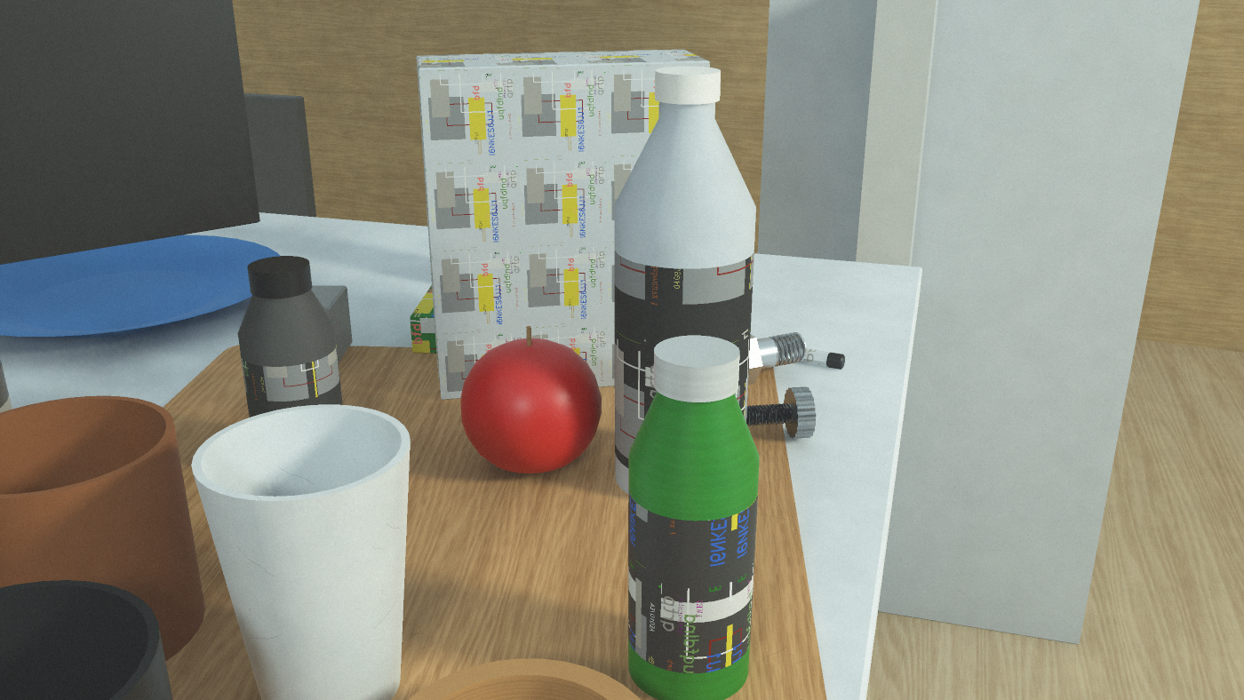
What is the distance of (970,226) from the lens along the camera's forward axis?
5.214ft

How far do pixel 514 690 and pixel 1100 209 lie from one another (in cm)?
137.8

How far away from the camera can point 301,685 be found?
387mm

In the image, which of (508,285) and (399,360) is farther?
(399,360)

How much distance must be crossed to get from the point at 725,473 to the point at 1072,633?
161.5 cm

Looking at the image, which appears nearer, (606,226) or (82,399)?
(82,399)

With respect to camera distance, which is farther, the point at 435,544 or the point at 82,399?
the point at 435,544

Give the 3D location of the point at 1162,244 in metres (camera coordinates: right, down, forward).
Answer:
(1.456, -0.284, 2.947)

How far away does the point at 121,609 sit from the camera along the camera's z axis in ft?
1.106

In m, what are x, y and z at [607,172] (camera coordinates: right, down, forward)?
(-0.009, -0.103, 0.635)

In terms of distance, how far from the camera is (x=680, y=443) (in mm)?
377

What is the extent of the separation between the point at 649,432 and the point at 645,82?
0.971ft

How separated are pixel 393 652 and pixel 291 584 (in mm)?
59

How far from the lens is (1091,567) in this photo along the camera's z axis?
5.658 feet

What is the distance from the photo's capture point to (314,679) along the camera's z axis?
386mm

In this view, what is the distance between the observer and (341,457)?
0.420 metres

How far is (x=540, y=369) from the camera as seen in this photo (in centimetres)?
54.9
